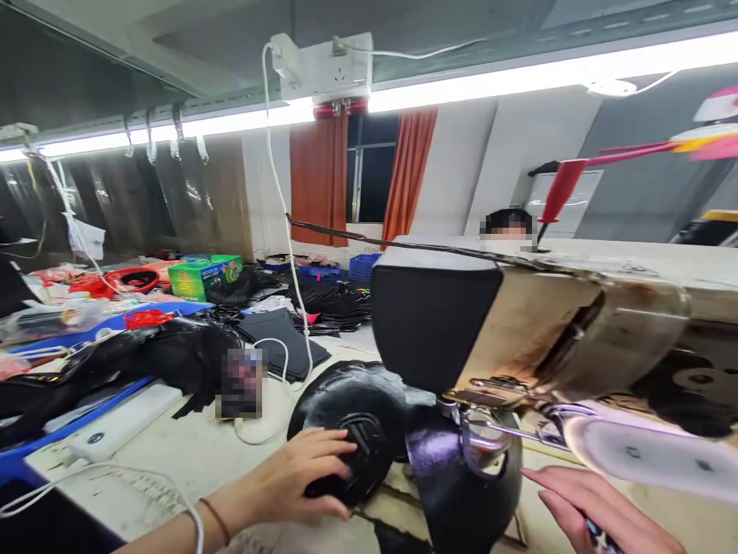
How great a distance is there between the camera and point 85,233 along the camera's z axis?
93.3 cm

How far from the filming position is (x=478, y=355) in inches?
7.23

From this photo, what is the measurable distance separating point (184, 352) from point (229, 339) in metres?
0.098

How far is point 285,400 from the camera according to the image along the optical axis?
1.550 ft

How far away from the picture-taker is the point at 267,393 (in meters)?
0.486

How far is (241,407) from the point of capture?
0.432m

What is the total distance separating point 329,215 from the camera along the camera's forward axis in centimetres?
331.0

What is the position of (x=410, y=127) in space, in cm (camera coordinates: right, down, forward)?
(43.9, -219.0, 273.4)

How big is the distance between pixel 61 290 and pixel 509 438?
1549mm

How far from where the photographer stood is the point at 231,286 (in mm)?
1179

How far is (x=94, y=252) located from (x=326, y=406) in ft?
4.844

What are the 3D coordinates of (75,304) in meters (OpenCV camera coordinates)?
(-0.942, 0.117, 0.624)

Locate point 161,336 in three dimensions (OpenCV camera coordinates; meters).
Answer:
(-0.442, 0.171, 0.447)

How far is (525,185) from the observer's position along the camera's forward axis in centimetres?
304.7

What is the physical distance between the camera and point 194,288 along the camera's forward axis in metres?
1.049
